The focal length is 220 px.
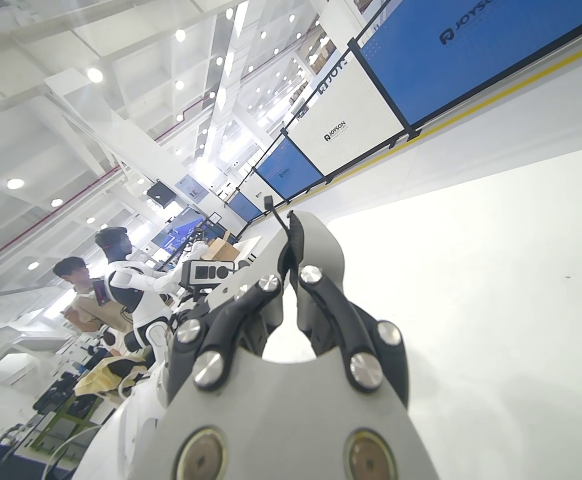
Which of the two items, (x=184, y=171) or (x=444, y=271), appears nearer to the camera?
(x=444, y=271)

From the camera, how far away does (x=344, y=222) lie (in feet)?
2.291

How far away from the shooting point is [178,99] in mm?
6405

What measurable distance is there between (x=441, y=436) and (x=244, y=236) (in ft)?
16.960

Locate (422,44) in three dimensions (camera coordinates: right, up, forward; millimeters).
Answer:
(1045, 1523, 1680)

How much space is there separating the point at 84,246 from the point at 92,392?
20.311ft

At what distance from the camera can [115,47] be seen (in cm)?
444.1

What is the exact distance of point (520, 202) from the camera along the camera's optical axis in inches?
12.44

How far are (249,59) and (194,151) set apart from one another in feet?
11.386

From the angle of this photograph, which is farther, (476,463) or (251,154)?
(251,154)

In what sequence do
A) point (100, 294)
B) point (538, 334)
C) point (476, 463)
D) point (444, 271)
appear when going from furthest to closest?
point (100, 294), point (444, 271), point (538, 334), point (476, 463)

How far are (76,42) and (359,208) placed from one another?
21.686ft

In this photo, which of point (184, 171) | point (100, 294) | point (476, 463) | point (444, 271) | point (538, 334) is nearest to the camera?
point (476, 463)

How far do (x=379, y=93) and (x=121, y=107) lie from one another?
6.727 metres

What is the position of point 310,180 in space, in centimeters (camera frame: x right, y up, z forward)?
(28.1, 84.7, 350.6)

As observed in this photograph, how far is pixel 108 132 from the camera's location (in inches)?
186.62

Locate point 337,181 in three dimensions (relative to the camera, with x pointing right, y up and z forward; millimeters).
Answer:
(625, 705, 2974)

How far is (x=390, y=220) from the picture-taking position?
0.520m

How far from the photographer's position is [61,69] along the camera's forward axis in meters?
4.050

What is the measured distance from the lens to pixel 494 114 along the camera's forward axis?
151.1cm

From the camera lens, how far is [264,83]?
653.3 centimetres

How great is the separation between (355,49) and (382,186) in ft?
4.281
